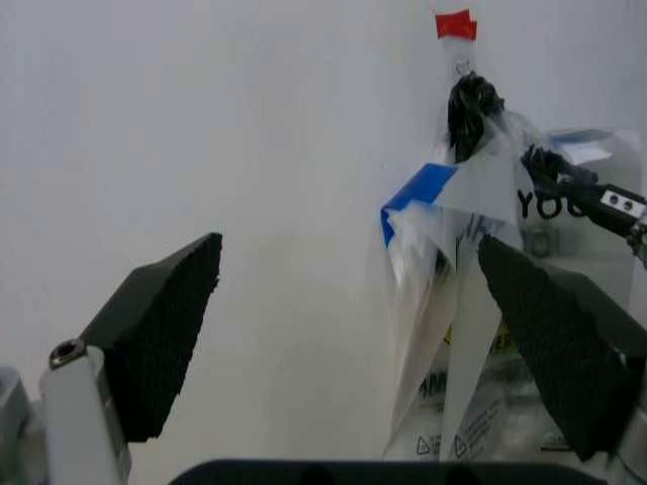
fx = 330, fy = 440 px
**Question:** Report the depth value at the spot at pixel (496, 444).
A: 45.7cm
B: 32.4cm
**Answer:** A

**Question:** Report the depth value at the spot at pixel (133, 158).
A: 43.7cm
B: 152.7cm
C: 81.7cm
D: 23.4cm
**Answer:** A

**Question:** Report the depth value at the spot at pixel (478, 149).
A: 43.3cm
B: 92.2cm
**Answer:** A

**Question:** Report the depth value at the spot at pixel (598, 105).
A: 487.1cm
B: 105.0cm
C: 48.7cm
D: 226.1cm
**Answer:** C

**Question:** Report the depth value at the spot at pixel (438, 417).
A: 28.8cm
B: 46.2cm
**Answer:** B

